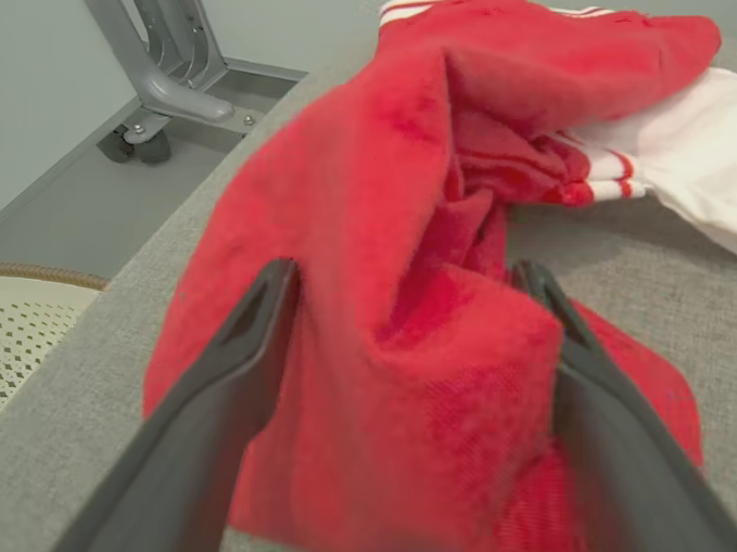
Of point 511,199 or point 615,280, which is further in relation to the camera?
point 615,280

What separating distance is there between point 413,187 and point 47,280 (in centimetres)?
53.0

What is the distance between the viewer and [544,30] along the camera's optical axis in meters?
0.217

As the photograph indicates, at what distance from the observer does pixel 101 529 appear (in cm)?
6.0

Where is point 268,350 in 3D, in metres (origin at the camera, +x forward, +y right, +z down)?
(0.086, -0.016, 0.012)

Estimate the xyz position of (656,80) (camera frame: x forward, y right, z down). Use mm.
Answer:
(179, 102, -69)

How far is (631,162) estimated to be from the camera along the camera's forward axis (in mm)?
151

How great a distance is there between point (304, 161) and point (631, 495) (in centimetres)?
7.5

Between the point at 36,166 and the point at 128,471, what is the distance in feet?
2.476

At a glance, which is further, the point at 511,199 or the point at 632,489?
the point at 511,199

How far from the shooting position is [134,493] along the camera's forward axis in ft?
0.208

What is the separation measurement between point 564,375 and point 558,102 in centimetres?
6.7

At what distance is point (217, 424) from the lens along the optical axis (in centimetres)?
7.3

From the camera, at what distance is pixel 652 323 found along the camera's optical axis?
0.158m

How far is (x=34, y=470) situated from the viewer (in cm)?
17.7

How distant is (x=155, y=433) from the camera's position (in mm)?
70

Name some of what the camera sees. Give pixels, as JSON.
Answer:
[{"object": "crumpled red garment", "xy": [455, 93]}]

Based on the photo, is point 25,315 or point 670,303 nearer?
point 670,303
